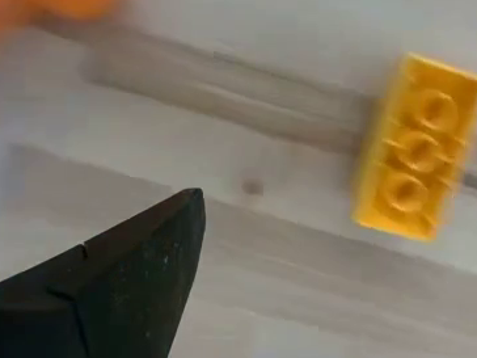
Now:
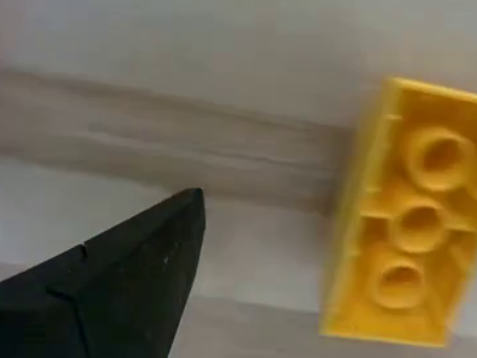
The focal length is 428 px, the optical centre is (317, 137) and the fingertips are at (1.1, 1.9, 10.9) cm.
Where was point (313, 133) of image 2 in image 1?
[349, 97]
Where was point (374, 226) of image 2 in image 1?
[392, 150]
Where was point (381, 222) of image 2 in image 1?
[397, 148]
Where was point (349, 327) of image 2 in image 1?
[370, 221]
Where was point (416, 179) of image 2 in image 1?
[421, 121]
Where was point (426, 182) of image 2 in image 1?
[427, 124]
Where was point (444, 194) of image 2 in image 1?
[438, 135]
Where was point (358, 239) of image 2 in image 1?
[381, 158]
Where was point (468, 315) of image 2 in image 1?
[448, 244]
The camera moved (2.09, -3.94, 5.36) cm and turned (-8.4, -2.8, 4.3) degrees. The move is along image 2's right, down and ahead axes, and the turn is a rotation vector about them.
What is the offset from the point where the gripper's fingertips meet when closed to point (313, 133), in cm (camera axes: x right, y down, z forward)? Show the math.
In image 1: (349, 97)
Lens distortion: small
Corrected for the turn = (349, 97) rotated by (8.4, 2.8, -4.3) degrees = (366, 29)
Shift in y = 29 − 133 = -104 px
Pixels from centre = 29 − 137 = -108 px
Depth = (focal length × move down − pixels from centre × move ahead) / shift = (428 × (-3.94) − (-108) × 5.36) / (-104) = (-1686.32 − (-578.88)) / (-104) = -1107.44 / (-104) = 10.6 cm
Right of the camera = (x − centre x) × depth / focal length = (313 − 317) × 10.6 / 428 = -0.1 cm
Down from the camera = (y − centre y) × depth / focal length = (133 − 137) × 10.6 / 428 = -0.1 cm
From the fingertips = (right, down, depth) − fingertips = (-0.1, -0.1, 10.6) − (1.1, 1.9, 10.9) = (-1.2, -2.0, -0.3) cm
Is that point where the fingertips would close? no
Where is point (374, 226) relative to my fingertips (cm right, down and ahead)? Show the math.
In image 1: (392, 150)
Lens distortion: small
Corrected for the turn = (392, 150) rotated by (8.4, 2.8, -4.3) degrees = (413, 80)
Shift in y = 80 − 226 = -146 px
Pixels from centre = 80 − 137 = -57 px
Depth = (focal length × move down − pixels from centre × move ahead) / shift = (428 × (-3.94) − (-57) × 5.36) / (-146) = (-1686.32 − (-305.52)) / (-146) = -1380.8 / (-146) = 9.5 cm
Right of the camera = (x − centre x) × depth / focal length = (374 − 317) × 9.5 / 428 = 1.3 cm
Down from the camera = (y − centre y) × depth / focal length = (226 − 137) × 9.5 / 428 = 2.0 cm
From the fingertips = (right, down, depth) − fingertips = (1.3, 2.0, 9.5) − (1.1, 1.9, 10.9) = (0.2, 0.1, -1.4) cm
Is that point where the fingertips would close? yes
